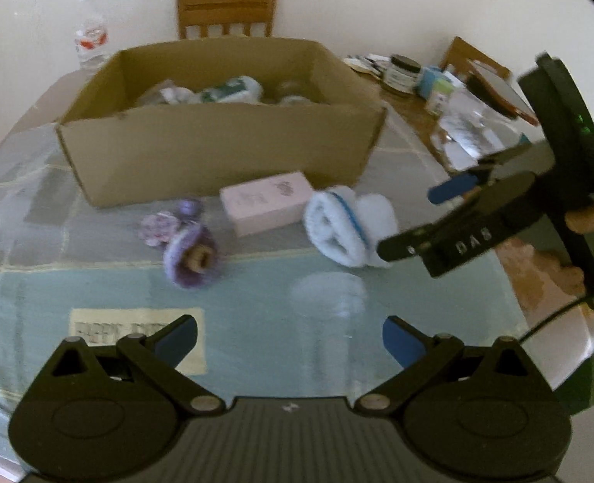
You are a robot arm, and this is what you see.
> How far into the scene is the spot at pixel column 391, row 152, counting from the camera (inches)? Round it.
Approx. 15 in.
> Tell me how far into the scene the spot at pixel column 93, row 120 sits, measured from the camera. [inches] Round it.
Approx. 7 in.
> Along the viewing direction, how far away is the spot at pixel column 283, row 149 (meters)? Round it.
Approx. 0.24 m.
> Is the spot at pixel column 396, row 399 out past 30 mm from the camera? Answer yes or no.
Yes.
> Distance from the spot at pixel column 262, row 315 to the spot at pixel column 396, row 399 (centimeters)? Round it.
Approx. 16 cm.
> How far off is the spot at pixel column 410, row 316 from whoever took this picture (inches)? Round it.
Approx. 9 in.
